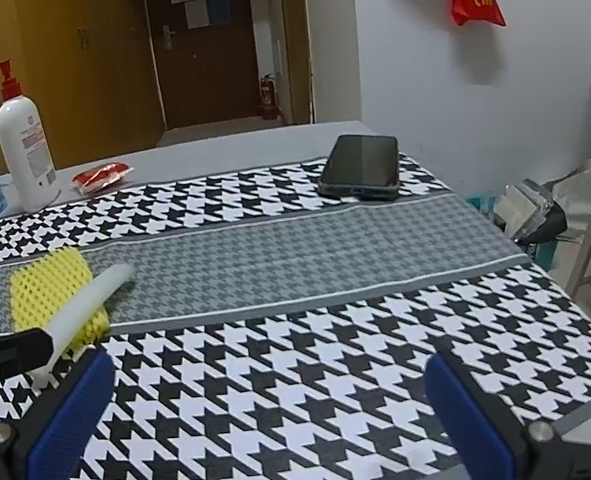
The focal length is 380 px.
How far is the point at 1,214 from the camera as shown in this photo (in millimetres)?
397

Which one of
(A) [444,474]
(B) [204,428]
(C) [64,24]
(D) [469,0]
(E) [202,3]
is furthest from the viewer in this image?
(E) [202,3]

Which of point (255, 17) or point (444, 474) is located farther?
point (255, 17)

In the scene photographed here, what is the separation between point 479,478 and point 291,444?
0.312 feet

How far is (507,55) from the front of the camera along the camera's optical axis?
1.236 metres

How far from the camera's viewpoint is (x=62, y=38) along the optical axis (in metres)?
1.366

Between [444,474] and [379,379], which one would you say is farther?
[379,379]

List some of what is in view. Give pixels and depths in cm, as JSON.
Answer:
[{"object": "tube", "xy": [85, 305], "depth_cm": 20.2}]

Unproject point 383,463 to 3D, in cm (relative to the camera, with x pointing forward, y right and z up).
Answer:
(13.4, 3.8, -9.3)

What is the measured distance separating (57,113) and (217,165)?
56.16 inches

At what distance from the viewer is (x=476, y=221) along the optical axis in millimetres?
293

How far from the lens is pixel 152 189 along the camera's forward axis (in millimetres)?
399

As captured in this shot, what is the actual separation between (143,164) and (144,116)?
2770 mm

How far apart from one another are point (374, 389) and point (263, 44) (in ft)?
12.630

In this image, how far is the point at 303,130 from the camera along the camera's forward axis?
0.543 metres

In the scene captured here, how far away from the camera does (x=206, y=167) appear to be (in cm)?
44.0

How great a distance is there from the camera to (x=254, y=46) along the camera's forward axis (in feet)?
11.184

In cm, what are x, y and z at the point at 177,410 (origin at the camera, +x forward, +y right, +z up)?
(16.3, -5.7, -8.3)
